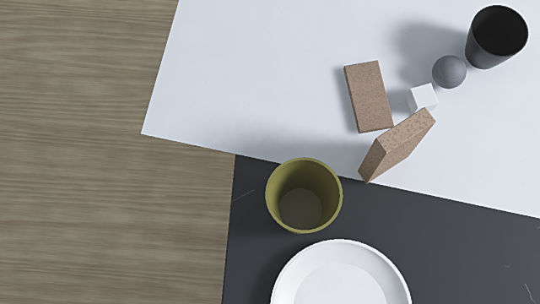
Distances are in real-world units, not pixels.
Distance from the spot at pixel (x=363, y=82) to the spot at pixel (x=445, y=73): 9.5 cm
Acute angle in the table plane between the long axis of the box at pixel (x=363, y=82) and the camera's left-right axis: 80 deg
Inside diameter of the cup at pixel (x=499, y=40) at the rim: 6.2 cm
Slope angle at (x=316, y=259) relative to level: 25 deg
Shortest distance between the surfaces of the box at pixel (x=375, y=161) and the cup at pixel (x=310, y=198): 4.2 cm
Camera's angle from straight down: 16 deg
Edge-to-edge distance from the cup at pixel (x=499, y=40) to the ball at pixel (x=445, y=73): 1.3 cm
